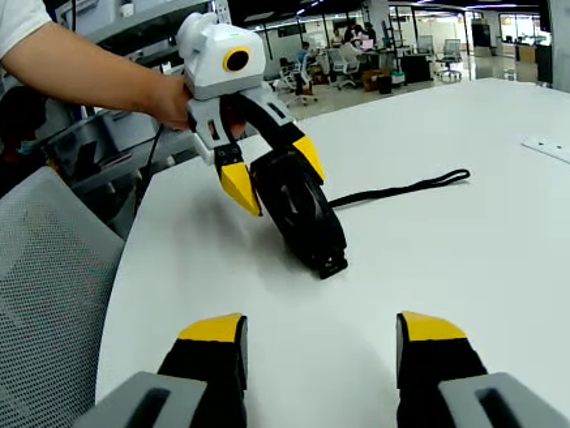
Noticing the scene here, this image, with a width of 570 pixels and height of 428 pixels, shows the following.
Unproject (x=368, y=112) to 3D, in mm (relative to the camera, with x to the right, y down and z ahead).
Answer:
(187, -230, 577)

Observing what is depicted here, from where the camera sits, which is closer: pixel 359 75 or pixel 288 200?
pixel 288 200

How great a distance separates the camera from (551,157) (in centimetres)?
24.0

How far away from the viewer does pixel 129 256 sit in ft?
1.019

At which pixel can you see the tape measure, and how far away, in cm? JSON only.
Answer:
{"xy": [300, 205], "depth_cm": 19.8}

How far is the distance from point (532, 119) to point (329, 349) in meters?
0.561

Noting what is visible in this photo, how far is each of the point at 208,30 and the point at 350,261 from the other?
0.804 ft

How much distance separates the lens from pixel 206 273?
25.2 centimetres

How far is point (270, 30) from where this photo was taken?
197.75 inches

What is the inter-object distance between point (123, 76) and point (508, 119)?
0.646 m

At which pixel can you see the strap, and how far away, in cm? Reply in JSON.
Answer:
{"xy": [405, 185], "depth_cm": 28.8}

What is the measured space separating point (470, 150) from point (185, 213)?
412 millimetres

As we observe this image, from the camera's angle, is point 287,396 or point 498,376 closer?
point 498,376

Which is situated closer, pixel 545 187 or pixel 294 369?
pixel 294 369

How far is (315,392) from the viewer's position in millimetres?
135

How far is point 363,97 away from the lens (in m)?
3.809

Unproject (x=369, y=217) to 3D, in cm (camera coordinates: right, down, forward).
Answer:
(8.2, 0.4, 26.0)

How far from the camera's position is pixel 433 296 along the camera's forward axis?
164 millimetres

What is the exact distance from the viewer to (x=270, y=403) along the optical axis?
135 millimetres
